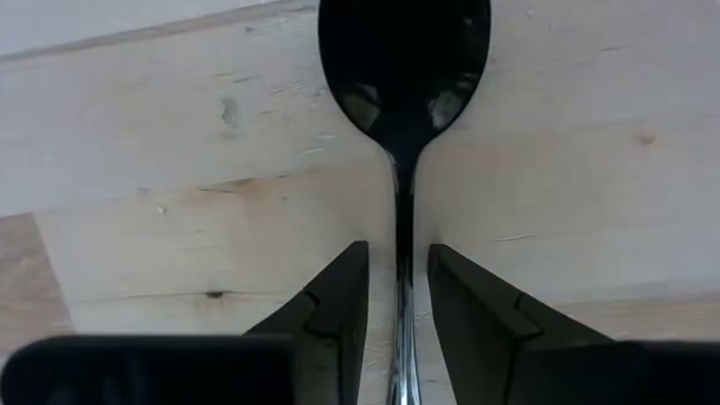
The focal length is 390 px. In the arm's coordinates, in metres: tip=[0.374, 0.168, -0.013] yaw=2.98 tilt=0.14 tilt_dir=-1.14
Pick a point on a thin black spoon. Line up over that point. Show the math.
Thin black spoon: pixel (403, 26)
Where the gripper would land: (402, 259)
Gap right in the picture ≈ -0.002 m
Gap up in the picture ≈ 0.061 m
Picture right, in the arm's axes = (cos(yaw), sin(yaw)) = (cos(2.98), sin(2.98)) = (-0.987, 0.161)
Picture up, in the arm's axes = (-sin(yaw), cos(yaw)) = (-0.161, -0.987)
Move = gap right * picture right + gap up * picture up = -0.002 * (-0.987, 0.161) + 0.061 * (-0.161, -0.987) = (-0.008, -0.061) m
Goal = tip + move = (0.374, 0.168) + (-0.008, -0.061) = (0.366, 0.107) m
Distance to move = sqrt((-0.008)^2 + (-0.061)^2) = 0.062 m
Lined up to begin with (within 0.02 m)? 0.062 >= 0.02, so no
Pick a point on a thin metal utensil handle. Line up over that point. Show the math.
Thin metal utensil handle: pixel (405, 386)
Where the gripper would land: (402, 259)
Gap right in the picture ≈ 0.003 m
Gap up in the picture ≈ -0.041 m
Picture right, in the arm's axes = (cos(yaw), sin(yaw)) = (cos(2.98), sin(2.98)) = (-0.987, 0.161)
Picture up, in the arm's axes = (-sin(yaw), cos(yaw)) = (-0.161, -0.987)
Move = gap right * picture right + gap up * picture up = 0.003 * (-0.987, 0.161) + (-0.041) * (-0.161, -0.987) = (0.004, 0.041) m
Goal = tip + move = (0.374, 0.168) + (0.004, 0.041) = (0.378, 0.209) m
Distance to move = sqrt(0.004^2 + 0.041^2) = 0.041 m
Lined up to begin with (within 0.02 m)? 0.041 >= 0.02, so no
